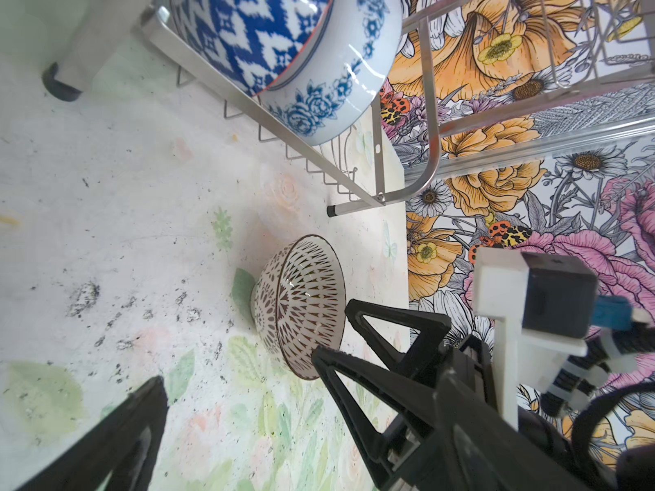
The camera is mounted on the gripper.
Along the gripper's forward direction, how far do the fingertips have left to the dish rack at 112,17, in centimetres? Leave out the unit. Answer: 7.5
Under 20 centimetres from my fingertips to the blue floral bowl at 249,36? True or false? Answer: true
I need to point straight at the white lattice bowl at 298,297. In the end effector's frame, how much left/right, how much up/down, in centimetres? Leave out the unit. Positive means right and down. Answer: (-0.3, 9.5)
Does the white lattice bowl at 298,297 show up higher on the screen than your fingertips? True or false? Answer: true
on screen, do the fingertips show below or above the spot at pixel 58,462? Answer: above
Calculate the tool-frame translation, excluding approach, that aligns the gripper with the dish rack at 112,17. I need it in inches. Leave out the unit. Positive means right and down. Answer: (-3.0, -4.4)
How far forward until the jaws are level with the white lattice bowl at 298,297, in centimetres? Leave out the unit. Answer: 16.9
